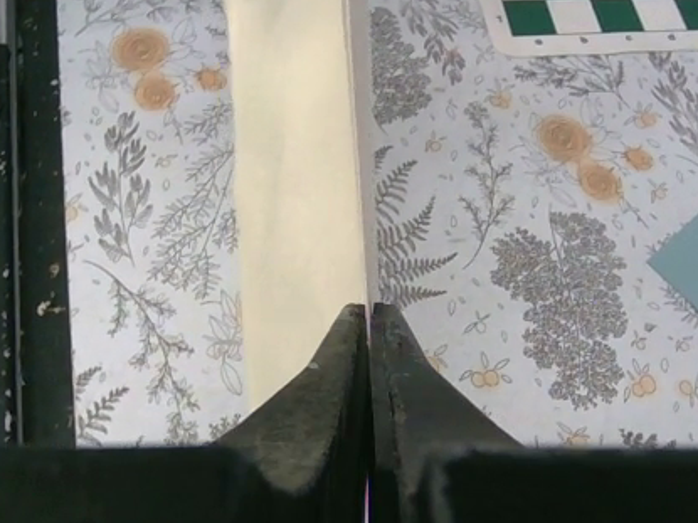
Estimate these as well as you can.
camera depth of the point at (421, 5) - 55.0 centimeters
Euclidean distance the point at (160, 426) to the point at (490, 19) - 37.7 centimeters
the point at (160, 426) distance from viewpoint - 39.8 centimeters
